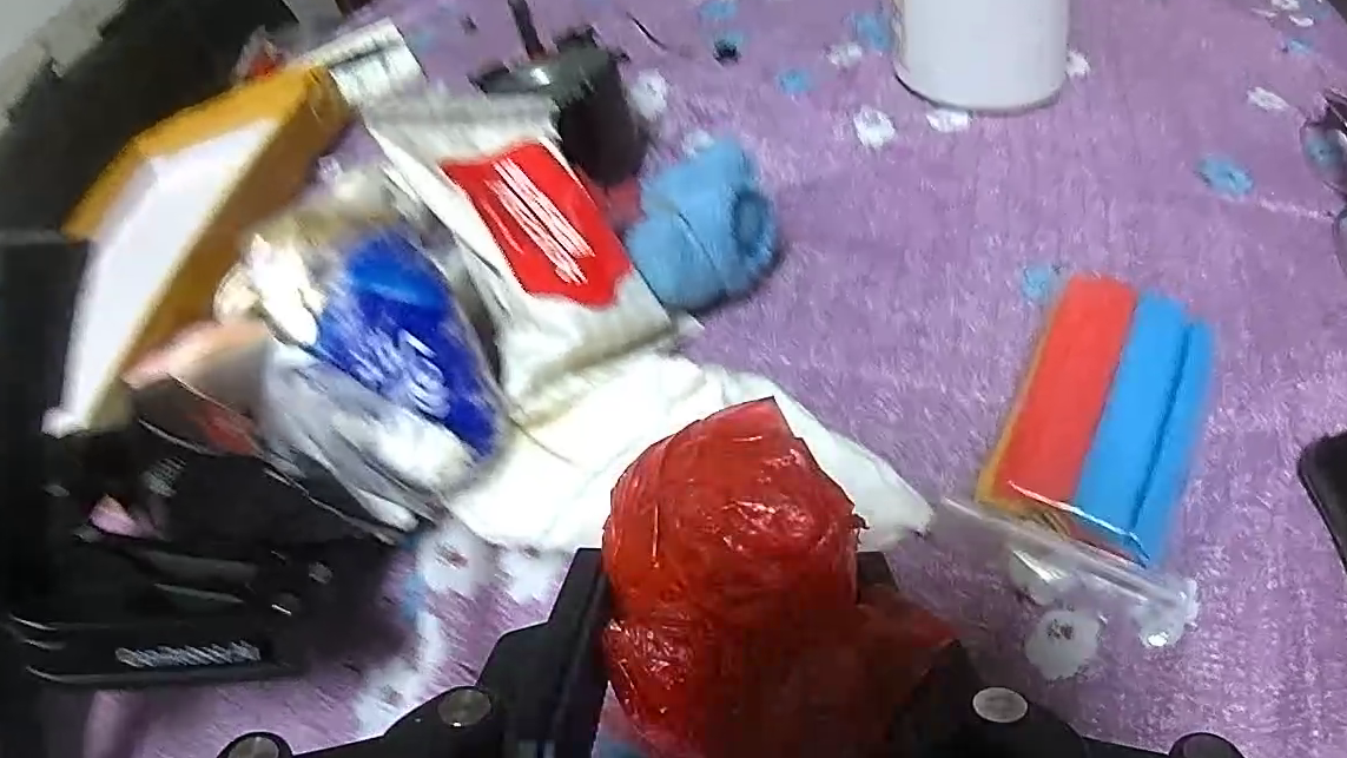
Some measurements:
Question: Where is the white packet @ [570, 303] vertically in the frame compared to the red plastic bag @ [766, 676], up or down?
Answer: up

Question: Suppose the fingers open to 100 millimetres. Is the blue cloth @ [701, 245] narrow enough to slip between them?
Answer: yes

Question: From the blue cloth @ [701, 245], in which camera directions and by how much does the red plastic bag @ [766, 676] lie? Left/right, up/down, forward/back please. I need it in millimetres. No need to be exact. Use signs: + is right and up and forward.
Answer: (+13, -82, -127)

